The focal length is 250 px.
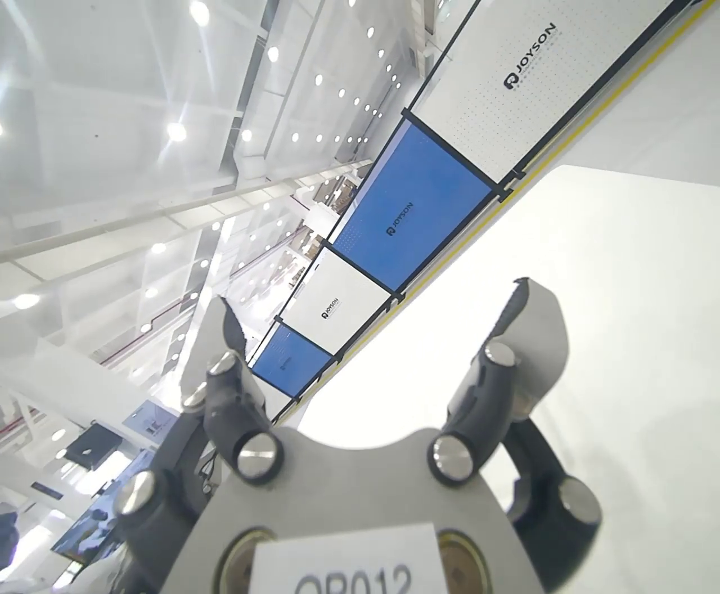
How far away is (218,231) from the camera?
456.8 centimetres

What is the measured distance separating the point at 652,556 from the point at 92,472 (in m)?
4.693

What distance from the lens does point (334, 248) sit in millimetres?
2254

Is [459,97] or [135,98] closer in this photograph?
[459,97]

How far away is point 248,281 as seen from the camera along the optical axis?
219.19 inches

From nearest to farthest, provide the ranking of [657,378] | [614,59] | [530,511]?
[530,511] < [657,378] < [614,59]

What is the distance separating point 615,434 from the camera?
6.28 inches

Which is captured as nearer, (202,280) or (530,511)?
(530,511)

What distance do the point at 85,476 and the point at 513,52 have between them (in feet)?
17.446

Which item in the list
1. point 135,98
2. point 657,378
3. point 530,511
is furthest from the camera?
point 135,98

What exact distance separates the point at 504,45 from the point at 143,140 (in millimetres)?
3698

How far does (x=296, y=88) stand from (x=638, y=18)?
166.54 inches

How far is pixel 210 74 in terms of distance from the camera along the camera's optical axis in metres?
2.970

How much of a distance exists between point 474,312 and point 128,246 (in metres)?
4.204

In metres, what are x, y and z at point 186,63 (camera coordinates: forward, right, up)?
(2.702, -2.073, 2.319)

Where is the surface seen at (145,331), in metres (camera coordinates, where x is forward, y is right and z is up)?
(4.413, -4.094, -0.941)

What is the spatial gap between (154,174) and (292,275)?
296.6 cm

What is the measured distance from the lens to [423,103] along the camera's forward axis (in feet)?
4.985

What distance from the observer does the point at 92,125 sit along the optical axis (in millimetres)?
2392

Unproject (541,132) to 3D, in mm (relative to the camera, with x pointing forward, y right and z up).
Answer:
(1456, 953, 849)

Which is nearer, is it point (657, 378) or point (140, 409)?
point (657, 378)

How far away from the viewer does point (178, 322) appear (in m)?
4.875

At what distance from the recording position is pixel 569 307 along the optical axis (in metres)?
0.257
